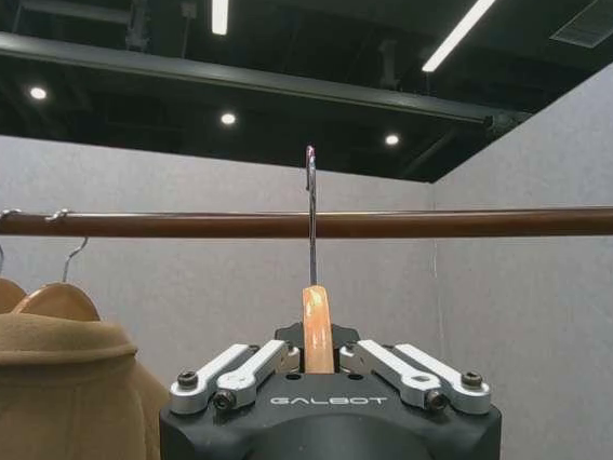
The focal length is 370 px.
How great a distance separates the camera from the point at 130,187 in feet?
5.14

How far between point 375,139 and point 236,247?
98.81 inches

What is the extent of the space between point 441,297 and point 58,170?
1.62 meters

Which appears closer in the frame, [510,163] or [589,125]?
[589,125]

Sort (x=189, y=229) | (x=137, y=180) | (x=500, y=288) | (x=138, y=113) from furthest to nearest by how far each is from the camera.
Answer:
(x=138, y=113) → (x=137, y=180) → (x=500, y=288) → (x=189, y=229)

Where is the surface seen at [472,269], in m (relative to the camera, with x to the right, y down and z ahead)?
(0.563, 0.134, 1.269)

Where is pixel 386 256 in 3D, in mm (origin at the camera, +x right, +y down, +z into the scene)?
(315, 105, 1479)

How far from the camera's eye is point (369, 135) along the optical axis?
140.28 inches

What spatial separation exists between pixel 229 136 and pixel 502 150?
2.61 meters

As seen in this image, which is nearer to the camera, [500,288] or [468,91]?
[500,288]

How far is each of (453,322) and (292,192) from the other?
2.674ft

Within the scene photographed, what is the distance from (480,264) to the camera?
1.27m

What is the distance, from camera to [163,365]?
1.33m

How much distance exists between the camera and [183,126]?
3.37 meters

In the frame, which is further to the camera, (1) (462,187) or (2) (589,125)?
(1) (462,187)

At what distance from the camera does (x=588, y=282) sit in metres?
0.98

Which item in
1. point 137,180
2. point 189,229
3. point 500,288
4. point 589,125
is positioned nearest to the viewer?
point 189,229

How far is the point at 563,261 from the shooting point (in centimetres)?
104.8

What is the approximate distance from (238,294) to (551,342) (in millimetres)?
1049

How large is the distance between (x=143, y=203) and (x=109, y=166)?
0.23m

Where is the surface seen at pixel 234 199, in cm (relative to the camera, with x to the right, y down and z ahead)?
(-31.0, -13.2, 158.8)

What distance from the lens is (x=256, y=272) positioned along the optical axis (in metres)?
1.48

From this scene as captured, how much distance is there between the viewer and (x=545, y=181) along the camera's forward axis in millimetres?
1128
